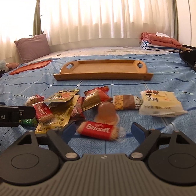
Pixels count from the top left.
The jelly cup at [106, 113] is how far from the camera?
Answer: 0.193 metres
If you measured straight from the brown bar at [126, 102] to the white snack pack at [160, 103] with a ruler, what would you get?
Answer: 0.075 metres
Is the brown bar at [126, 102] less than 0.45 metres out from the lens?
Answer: yes
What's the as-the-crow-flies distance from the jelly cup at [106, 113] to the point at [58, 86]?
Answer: 0.239 metres
